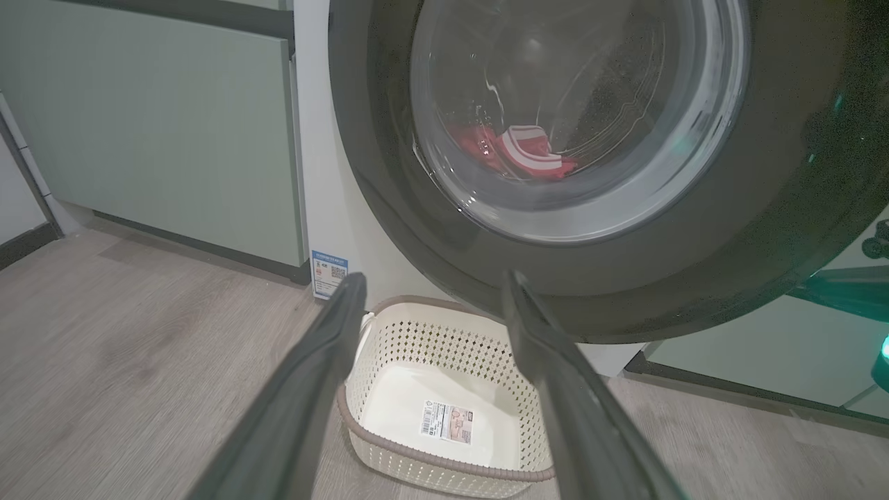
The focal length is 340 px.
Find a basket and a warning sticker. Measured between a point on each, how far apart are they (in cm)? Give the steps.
Basket: at (433, 370), depth ≈ 63.9 cm
Warning sticker: at (446, 419), depth ≈ 57.7 cm
Difference across the image ≈ 6.8 cm
Depth difference = 63.9 - 57.7 = 6.2 cm
Distance = sqrt(difference across the image^2 + depth difference^2) = sqrt(6.8^2 + 6.2^2) = 9.2 cm
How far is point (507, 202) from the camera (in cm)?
50.3
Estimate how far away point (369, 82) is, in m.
0.398
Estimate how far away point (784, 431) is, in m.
0.683
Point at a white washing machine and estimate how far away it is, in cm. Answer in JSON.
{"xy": [625, 148], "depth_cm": 44.9}
